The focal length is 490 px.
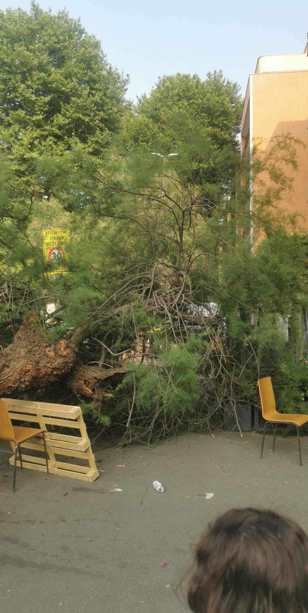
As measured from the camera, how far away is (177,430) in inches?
278

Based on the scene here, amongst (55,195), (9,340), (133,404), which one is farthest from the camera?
(55,195)

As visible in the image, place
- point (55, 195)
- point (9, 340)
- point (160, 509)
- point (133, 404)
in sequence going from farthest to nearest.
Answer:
point (55, 195) → point (9, 340) → point (133, 404) → point (160, 509)

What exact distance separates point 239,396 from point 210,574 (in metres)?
6.21

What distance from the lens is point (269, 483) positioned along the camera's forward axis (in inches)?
202

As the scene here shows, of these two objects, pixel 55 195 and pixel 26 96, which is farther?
pixel 26 96

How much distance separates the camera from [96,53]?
2169 centimetres

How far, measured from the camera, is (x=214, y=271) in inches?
271

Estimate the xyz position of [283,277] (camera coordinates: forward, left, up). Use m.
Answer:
(6.67, -1.78, 0.40)

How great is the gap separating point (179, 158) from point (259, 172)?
133 centimetres

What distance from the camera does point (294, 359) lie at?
7258mm

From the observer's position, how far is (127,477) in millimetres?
5418

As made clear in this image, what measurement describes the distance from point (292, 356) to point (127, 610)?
4.76m

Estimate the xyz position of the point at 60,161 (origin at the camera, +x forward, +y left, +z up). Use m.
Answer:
(8.53, 1.63, 2.54)

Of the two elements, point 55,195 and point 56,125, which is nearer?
point 55,195

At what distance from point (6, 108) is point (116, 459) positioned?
17344mm

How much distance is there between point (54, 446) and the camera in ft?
18.3

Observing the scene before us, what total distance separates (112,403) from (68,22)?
2101 centimetres

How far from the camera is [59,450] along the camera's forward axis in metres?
5.64

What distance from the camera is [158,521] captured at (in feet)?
13.9

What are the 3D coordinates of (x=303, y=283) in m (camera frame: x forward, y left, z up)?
(6.94, -2.13, 0.33)

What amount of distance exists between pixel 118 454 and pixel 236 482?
5.68 ft

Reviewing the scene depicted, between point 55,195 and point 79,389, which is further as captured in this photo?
point 55,195
